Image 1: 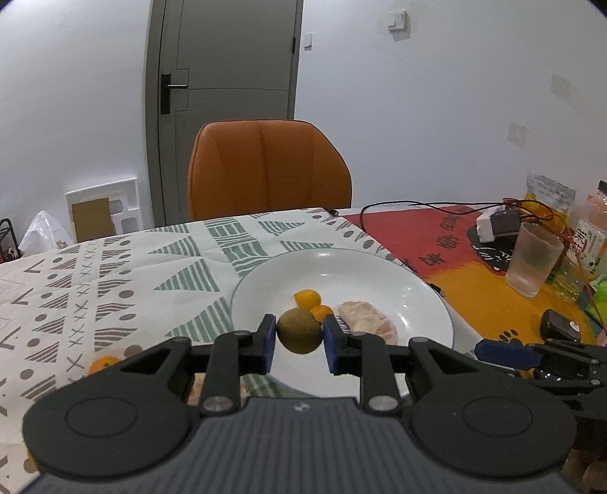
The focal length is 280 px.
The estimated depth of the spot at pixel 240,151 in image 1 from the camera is 27.1 in.
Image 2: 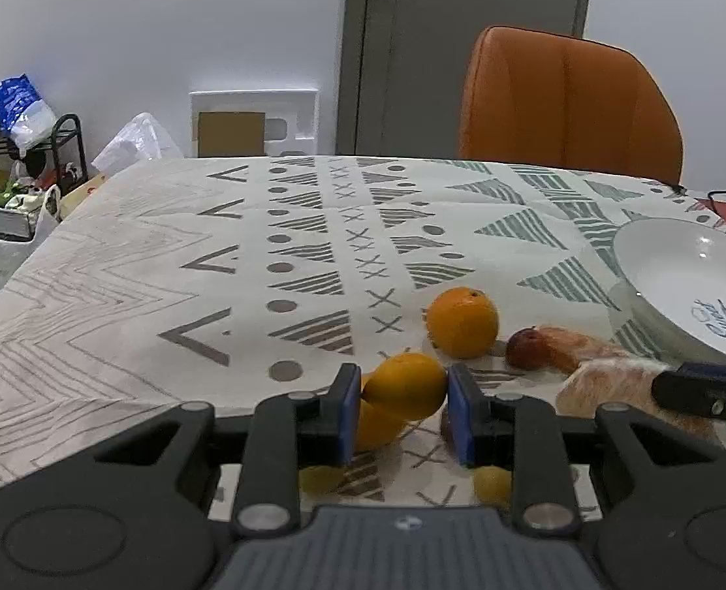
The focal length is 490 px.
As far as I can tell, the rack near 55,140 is 54.2 in from the camera.
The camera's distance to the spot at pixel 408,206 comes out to 16.7 in.
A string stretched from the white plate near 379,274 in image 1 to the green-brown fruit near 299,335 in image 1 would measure 8.1 in.
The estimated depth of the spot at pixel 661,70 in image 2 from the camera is 43.8 in.
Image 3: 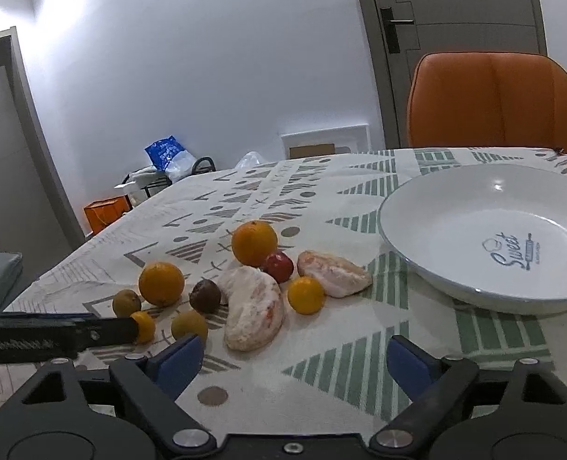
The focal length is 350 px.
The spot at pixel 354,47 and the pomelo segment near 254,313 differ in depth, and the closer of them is the pomelo segment near 254,313.
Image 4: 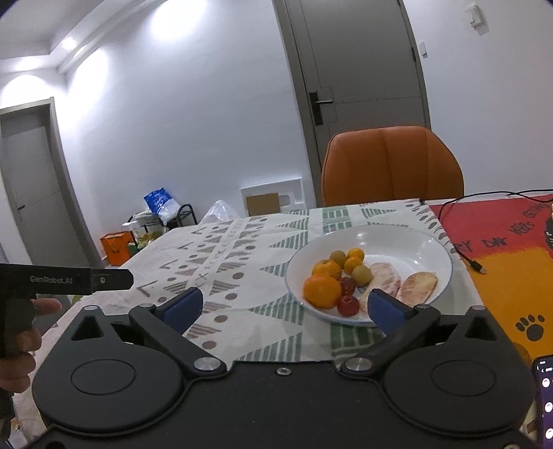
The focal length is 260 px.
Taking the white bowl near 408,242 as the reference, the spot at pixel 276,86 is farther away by 48.5 in.
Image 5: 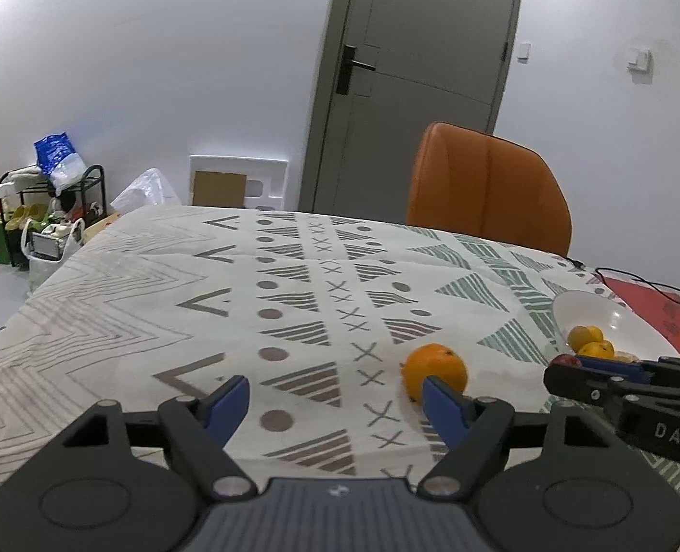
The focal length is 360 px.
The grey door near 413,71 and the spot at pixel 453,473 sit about 67.3 in from each other.
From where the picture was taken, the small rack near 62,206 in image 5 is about 52.4 in away.
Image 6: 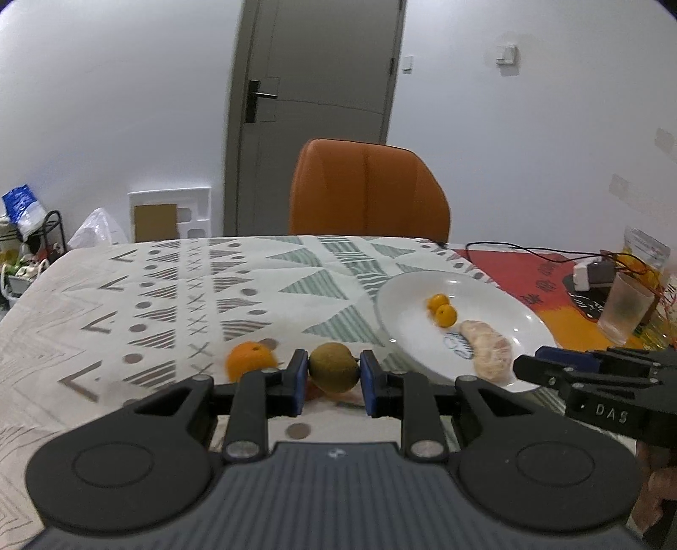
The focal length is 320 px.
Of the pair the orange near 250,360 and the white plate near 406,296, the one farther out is the white plate.
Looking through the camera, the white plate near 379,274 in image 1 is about 12.5 in away.
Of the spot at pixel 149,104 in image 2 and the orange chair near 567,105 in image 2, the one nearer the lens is the orange chair near 567,105 in image 2.
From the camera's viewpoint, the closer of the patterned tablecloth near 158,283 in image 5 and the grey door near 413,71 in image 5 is the patterned tablecloth.
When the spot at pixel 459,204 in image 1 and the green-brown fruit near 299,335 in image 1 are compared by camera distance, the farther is the spot at pixel 459,204 in image 1.
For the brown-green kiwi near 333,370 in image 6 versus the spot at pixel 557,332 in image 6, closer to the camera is the brown-green kiwi near 333,370 in image 6.
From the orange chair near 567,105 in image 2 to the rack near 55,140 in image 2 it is 62.2 in.
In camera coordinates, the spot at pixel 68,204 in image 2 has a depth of 56.5 in.
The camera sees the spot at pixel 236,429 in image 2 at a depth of 3.8 in.
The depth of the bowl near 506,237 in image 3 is 9.5 in.
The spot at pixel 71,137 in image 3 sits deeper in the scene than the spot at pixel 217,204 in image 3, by 74.0 in.
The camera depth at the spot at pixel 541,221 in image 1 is 17.0 in.
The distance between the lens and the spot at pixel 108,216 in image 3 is 92.9 in.
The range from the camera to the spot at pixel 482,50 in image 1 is 21.1 in.
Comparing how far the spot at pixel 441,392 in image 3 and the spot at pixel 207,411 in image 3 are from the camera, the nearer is the spot at pixel 441,392 in image 3.
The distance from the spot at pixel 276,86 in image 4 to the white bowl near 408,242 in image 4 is 62.6 in.
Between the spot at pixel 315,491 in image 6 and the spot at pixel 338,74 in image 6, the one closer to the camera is the spot at pixel 315,491 in image 6.
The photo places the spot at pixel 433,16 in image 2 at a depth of 57.5 in.
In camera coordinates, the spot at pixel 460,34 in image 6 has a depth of 38.4 in.
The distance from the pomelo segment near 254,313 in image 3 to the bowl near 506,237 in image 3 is 8.2 in.
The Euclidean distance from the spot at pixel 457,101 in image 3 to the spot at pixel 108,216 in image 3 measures 94.8 in.
